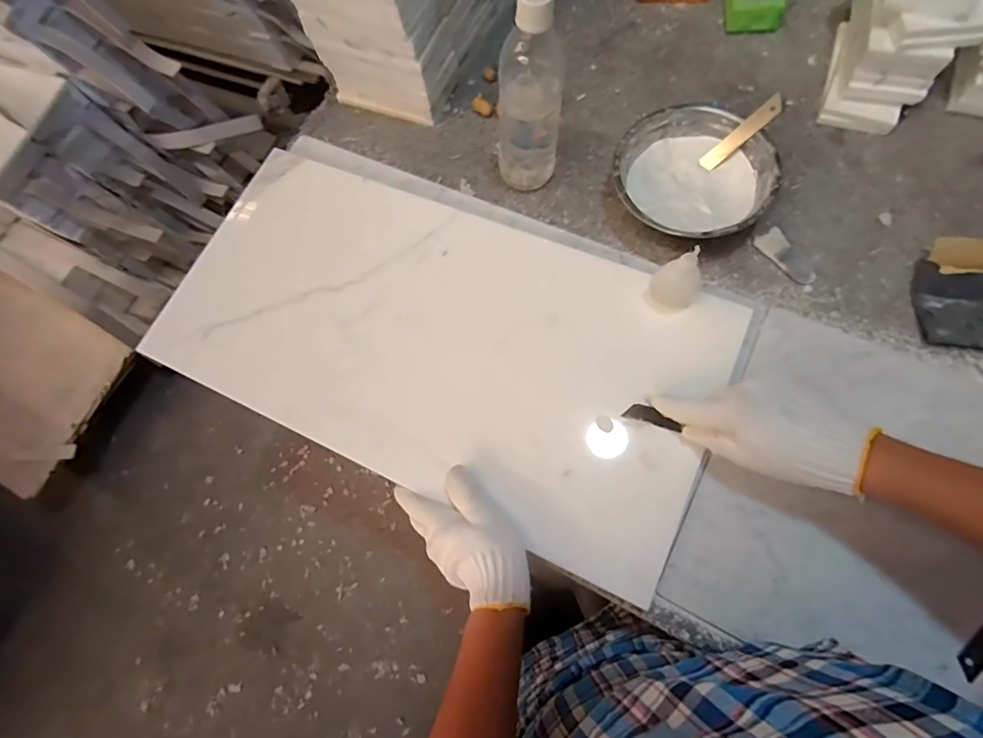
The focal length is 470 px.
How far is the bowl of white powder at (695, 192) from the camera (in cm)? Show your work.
Edge pixels: (612, 172), (780, 172)
Actual span: about 18.1 cm
Span in the image = 780 - 612 = 168 px
Depth = focal length * actual span / span in the image = 470 * 18.1 / 168 = 50.6 cm
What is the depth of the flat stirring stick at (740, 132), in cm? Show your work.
Edge pixels: (702, 167), (781, 99)
Actual span: about 11.3 cm
Span in the image = sqrt((781 - 702)^2 + (167 - 99)^2) = 104 px
Depth = focal length * actual span / span in the image = 470 * 11.3 / 104 = 51.1 cm
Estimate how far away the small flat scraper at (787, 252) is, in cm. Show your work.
Edge pixels: (763, 233), (812, 283)
Actual span: about 7.4 cm
Span in the image = sqrt((812 - 763)^2 + (283 - 233)^2) = 70 px
Depth = focal length * actual span / span in the image = 470 * 7.4 / 70 = 49.7 cm
